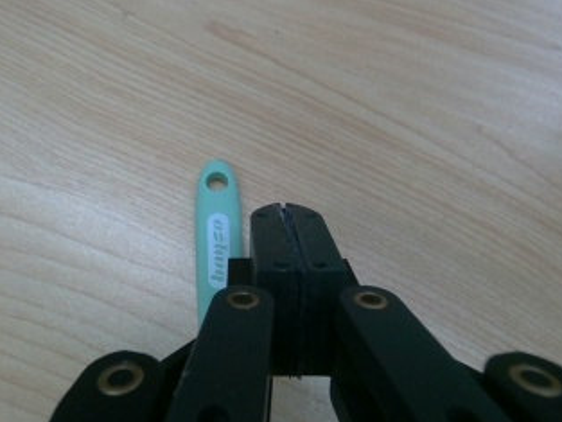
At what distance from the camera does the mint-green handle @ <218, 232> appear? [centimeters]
Estimated at 12.7cm.
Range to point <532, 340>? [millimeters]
It's roughly 131mm from the lens.
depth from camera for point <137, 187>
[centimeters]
About 13.4cm.
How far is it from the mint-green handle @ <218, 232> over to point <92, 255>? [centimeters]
4.2cm
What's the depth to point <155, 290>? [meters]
0.122m from the camera.
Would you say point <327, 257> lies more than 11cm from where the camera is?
no
